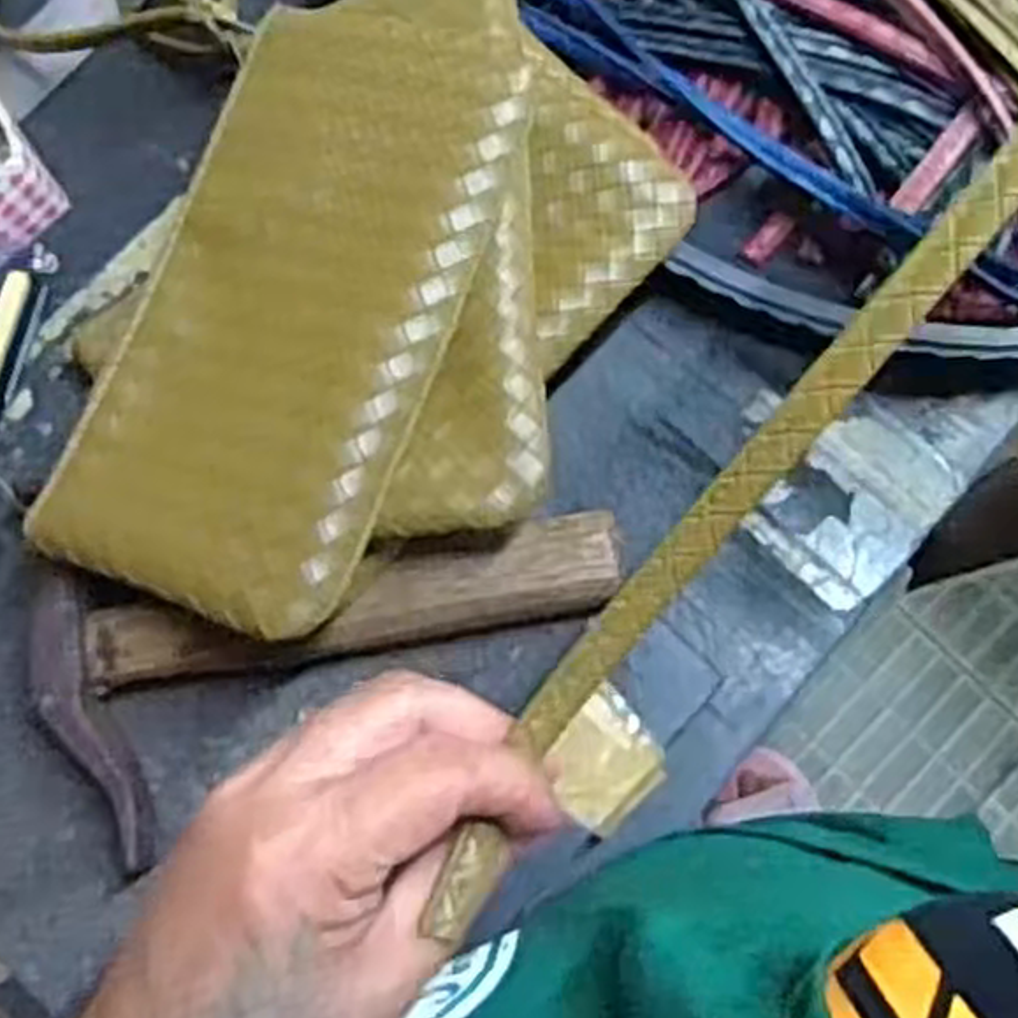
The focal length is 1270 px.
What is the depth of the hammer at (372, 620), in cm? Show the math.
Edge pixels: (107, 806), (610, 515)
Actual size across the view ≈ 19.5 cm
Size in pixels = sqrt((610 - 107)^2 + (806 - 515)^2) = 581 px
Distance from the camera = focal length * actual size / size in pixels = 1270 * 19.5 / 581 = 42.6 cm
